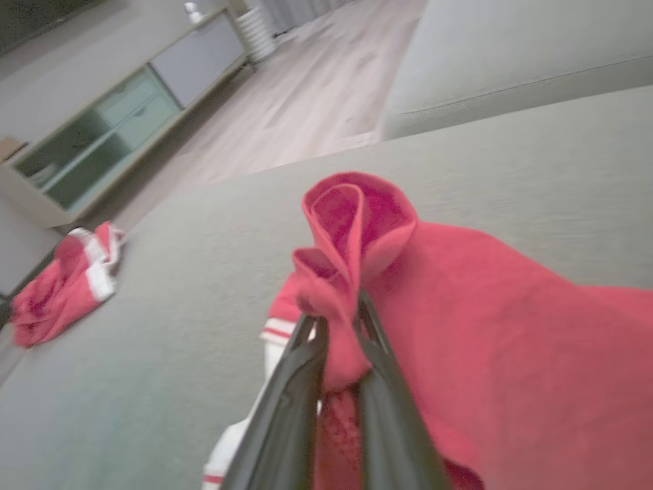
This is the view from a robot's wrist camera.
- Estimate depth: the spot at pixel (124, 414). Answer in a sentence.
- The estimated depth of the spot at pixel (124, 414) from the camera is 27 centimetres.
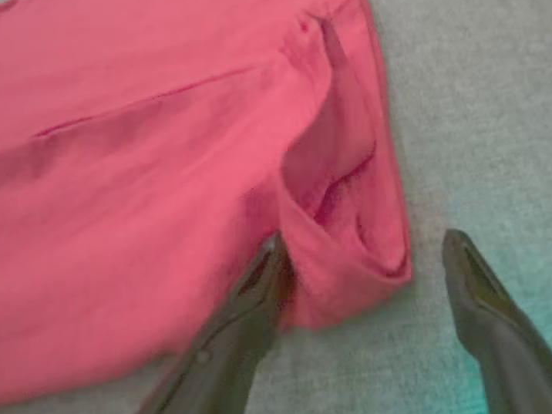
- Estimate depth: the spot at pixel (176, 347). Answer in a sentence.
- The estimated depth of the spot at pixel (176, 347) from the camera is 11 centimetres.
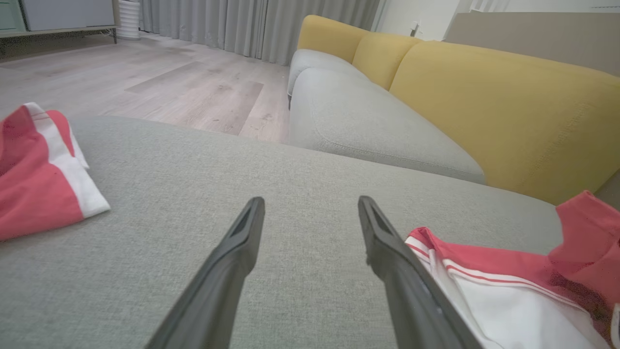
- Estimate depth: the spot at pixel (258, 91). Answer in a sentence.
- The estimated depth of the spot at pixel (258, 91) from the camera is 197 centimetres.
